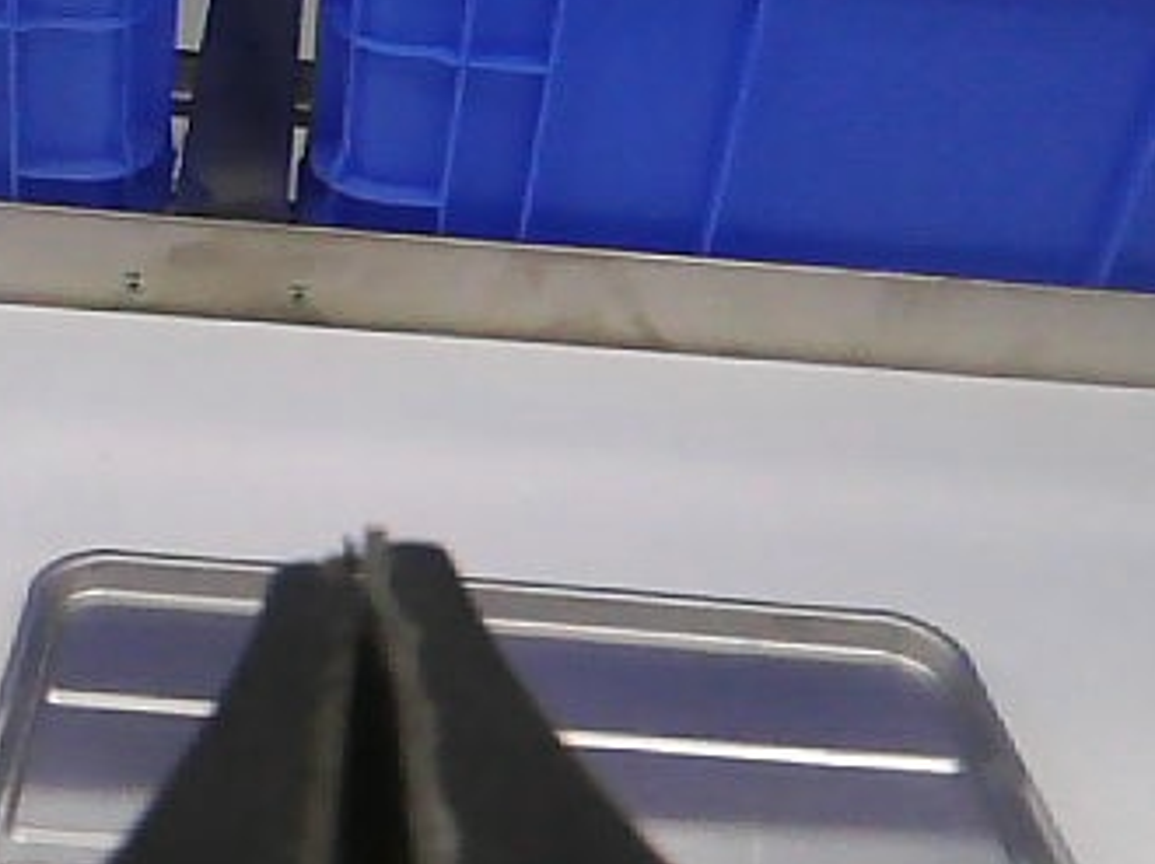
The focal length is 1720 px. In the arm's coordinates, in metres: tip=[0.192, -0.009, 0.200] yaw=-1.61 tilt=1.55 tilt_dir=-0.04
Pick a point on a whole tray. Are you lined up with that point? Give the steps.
Whole tray: pixel (764, 820)
Going straight down, the gripper lands: below the picture
Offset right in the picture ≈ 0.101 m
Offset up in the picture ≈ 0.214 m
Picture right, in the arm's axes = (cos(yaw), sin(yaw)) = (cos(-1.61), sin(-1.61)) = (-0.039, -0.999)
Picture up, in the arm's axes = (-sin(yaw), cos(yaw)) = (0.999, -0.039)
Move = offset right × picture right + offset up × picture up = 0.101 × (-0.039, -0.999) + 0.214 × (0.999, -0.039) = (0.210, -0.109) m
Target = tip + move = (0.192, -0.009) + (0.210, -0.109) = (0.402, -0.118) m
Length of the move = √(0.210² + (-0.109)²) = 0.237 m
Lined up (within 0.02 m)? 0.237 ≥ 0.02, so no
